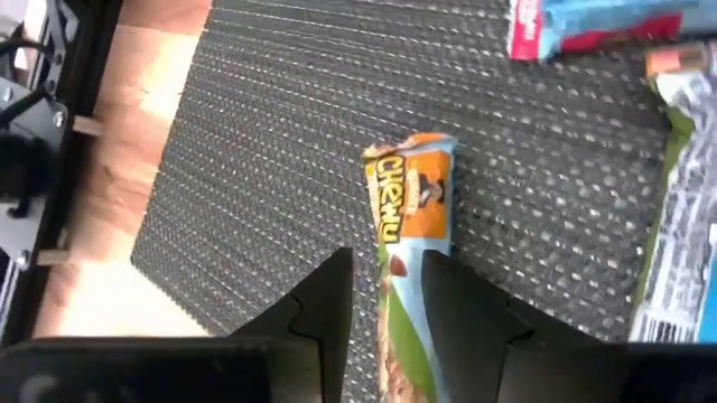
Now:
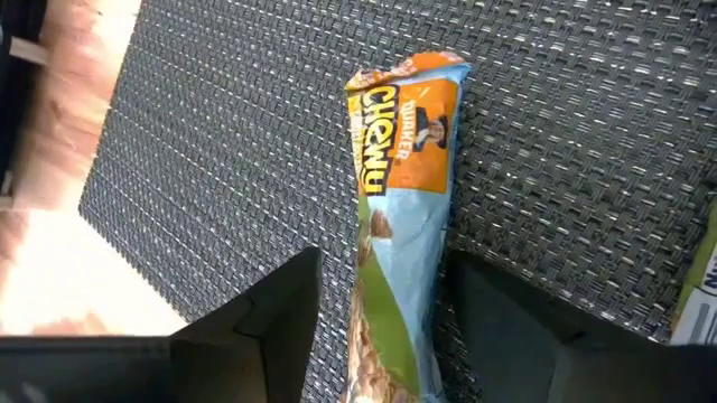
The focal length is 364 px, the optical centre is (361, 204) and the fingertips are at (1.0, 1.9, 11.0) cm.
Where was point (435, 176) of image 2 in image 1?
[437, 226]
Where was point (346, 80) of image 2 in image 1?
[362, 147]
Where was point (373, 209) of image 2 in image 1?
[391, 254]
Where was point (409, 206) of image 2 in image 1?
[419, 251]
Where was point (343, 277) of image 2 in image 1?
[369, 308]
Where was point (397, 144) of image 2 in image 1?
[406, 203]
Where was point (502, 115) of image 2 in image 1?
[488, 173]
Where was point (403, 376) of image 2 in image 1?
[423, 386]
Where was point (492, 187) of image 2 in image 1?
[485, 230]
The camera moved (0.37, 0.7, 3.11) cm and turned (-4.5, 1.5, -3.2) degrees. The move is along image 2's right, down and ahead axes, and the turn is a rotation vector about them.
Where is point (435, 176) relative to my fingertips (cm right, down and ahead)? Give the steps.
Match in image 1: (437, 226)
Lens distortion: small
With the camera's turn undone = (437, 226) rotated by (4.5, -1.5, 3.2) degrees = (426, 201)
Parallax in y = 201 - 176 = 25 px
Pixels from centre = 201 - 204 = -3 px
Depth = (focal length × move down - pixels from centre × move ahead) / parallax = (364 × 0.7 - (-3) × 3.11) / 25 = (254.8 - (-9.33)) / 25 = 264.13 / 25 = 10.6 cm
Right of the camera = (x - centre x) × depth / focal length = (435 - 361) × 10.6 / 364 = 2.2 cm
Down from the camera = (y - centre y) × depth / focal length = (176 - 204) × 10.6 / 364 = -0.8 cm
Offset = (right, down, depth) - fingertips = (2.2, -0.8, 10.6) - (1.0, 1.9, 11.0) = (1.2, -2.7, -0.4) cm
Between the fingers? no
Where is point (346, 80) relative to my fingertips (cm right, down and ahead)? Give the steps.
Match in image 1: (362, 147)
Lens distortion: small
With the camera's turn undone = (362, 147) rotated by (4.5, -1.5, 3.2) degrees = (356, 117)
Parallax in y = 117 - 80 = 37 px
Pixels from centre = 117 - 204 = -87 px
Depth = (focal length × move down - pixels from centre × move ahead) / parallax = (364 × 0.7 - (-87) × 3.11) / 37 = (254.8 - (-270.57)) / 37 = 525.37 / 37 = 14.2 cm
Right of the camera = (x - centre x) × depth / focal length = (346 - 361) × 14.2 / 364 = -0.6 cm
Down from the camera = (y - centre y) × depth / focal length = (80 - 204) × 14.2 / 364 = -4.8 cm
Offset = (right, down, depth) - fingertips = (-0.6, -4.8, 14.2) - (1.0, 1.9, 11.0) = (-1.6, -6.7, 3.2) cm
Between the fingers? no
